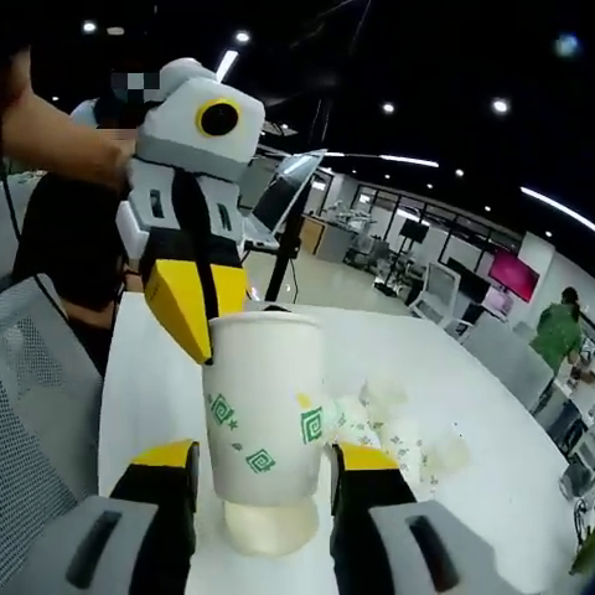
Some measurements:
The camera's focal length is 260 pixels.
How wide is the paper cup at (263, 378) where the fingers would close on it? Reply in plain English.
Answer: The paper cup at (263, 378) is approximately 5.3 centimetres in width.
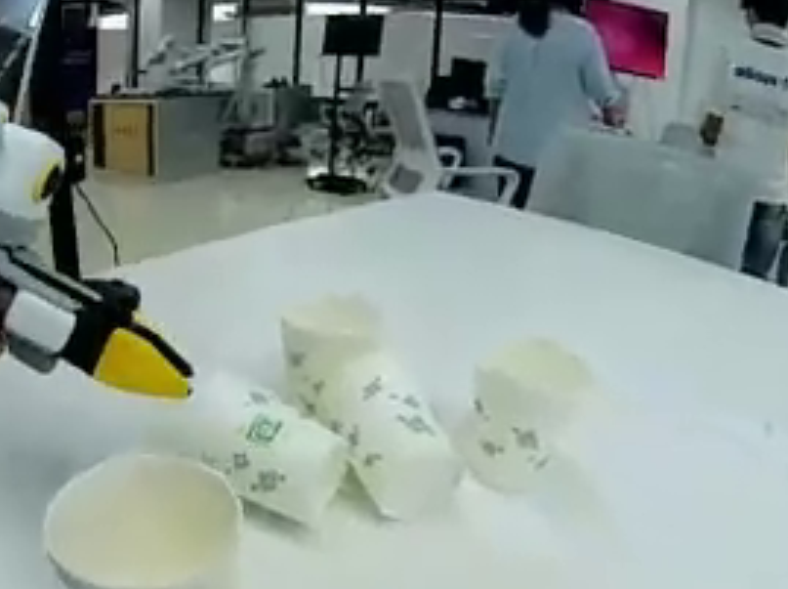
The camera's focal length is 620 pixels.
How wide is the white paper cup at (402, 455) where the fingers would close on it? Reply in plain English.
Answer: The white paper cup at (402, 455) is approximately 5.2 centimetres in width.
